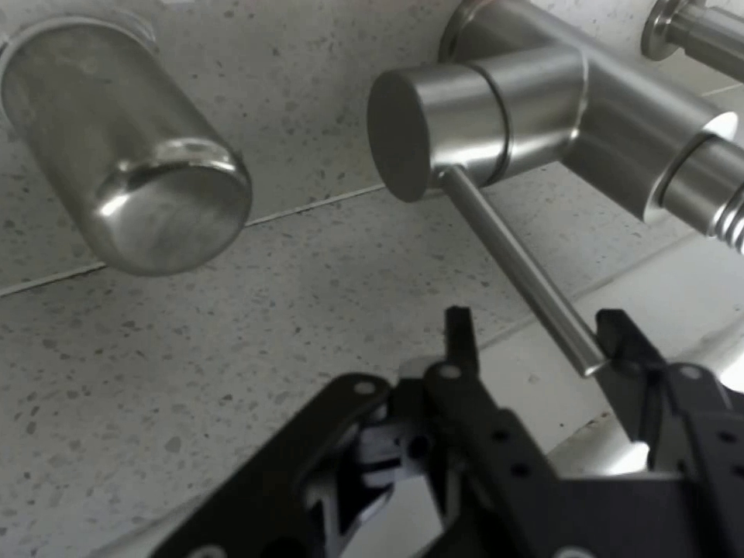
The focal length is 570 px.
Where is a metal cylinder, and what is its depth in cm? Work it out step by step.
Location: (129, 155)
Endpoints: (52, 186), (187, 97)
Apparent size = sqrt((187 - 52)**2 + (186 - 97)**2) = 162 px
Physical size ~ 3.9 cm
Distance from the camera = focal length * physical size / apparent size = 570 * 3.9 / 162 = 13.7 cm
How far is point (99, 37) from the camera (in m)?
0.15
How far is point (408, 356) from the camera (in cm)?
20.8
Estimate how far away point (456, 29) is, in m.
0.24
